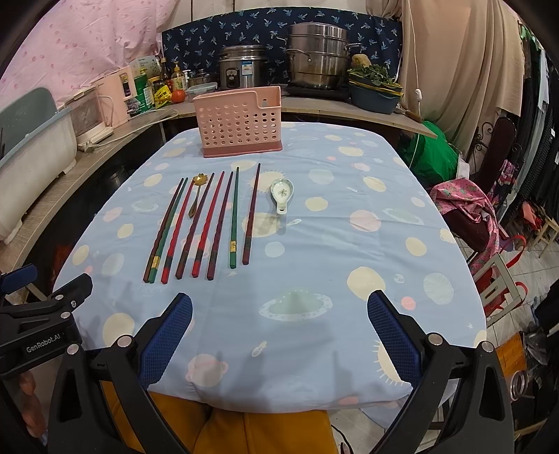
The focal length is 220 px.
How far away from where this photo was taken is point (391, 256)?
0.854 feet

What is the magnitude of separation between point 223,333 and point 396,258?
23.0 centimetres

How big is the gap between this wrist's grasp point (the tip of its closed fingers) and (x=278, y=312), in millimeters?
96

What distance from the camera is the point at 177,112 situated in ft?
2.17

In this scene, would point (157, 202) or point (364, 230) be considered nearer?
point (364, 230)

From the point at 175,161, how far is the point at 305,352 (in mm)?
490

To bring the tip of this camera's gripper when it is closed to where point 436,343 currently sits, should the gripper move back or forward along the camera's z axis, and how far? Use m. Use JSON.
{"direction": "back", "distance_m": 0.069}

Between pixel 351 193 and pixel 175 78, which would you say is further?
pixel 175 78

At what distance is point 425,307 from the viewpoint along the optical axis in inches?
8.10

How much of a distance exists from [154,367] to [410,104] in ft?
4.54

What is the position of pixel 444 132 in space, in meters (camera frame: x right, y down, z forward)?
(1.045, -0.655, 0.970)

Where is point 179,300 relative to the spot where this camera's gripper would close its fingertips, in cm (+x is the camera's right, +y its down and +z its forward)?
(-5.2, -0.3, -3.2)

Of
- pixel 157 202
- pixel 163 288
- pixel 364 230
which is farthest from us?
pixel 157 202

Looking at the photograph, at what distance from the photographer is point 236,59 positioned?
74.6 cm

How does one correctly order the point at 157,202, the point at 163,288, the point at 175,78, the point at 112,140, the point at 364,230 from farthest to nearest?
the point at 175,78, the point at 112,140, the point at 157,202, the point at 364,230, the point at 163,288

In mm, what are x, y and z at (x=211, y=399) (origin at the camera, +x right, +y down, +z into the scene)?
(-65, 154, 151)

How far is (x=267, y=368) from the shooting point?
17.4 cm

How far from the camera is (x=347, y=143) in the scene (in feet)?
1.69

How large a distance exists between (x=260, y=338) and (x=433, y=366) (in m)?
0.17

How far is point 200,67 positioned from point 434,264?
1.53 metres

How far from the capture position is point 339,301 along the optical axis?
222 millimetres

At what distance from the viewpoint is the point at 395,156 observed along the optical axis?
48.7cm

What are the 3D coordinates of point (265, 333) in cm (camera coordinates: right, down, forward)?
(-1.5, 9.8, 19.9)

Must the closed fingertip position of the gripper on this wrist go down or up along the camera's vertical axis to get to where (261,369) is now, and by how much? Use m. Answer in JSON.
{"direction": "down", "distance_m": 0.089}

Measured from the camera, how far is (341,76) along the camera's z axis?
2.471ft

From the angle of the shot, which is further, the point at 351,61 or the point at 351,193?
the point at 351,61

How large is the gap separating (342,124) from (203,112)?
53.8 cm
